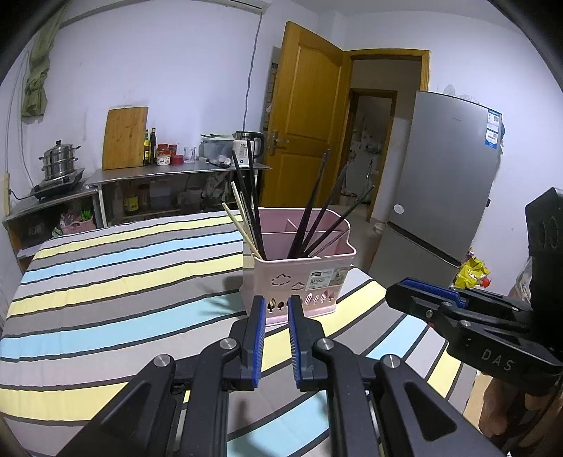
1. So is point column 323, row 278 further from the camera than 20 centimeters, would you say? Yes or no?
Yes
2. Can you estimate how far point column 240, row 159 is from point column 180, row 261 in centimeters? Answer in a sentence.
It's about 104.8 centimeters.
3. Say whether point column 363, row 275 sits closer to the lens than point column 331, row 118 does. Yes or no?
Yes
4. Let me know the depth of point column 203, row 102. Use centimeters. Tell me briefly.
Around 128.8 centimeters.
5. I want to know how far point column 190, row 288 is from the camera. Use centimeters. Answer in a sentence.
It's 32.8 centimeters away.
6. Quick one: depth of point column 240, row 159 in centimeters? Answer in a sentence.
It's 126.3 centimeters away.
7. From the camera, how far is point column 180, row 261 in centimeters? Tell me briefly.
Close to 38.7 centimeters.
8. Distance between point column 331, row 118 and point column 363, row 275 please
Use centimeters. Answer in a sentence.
My estimate is 172.4 centimeters.
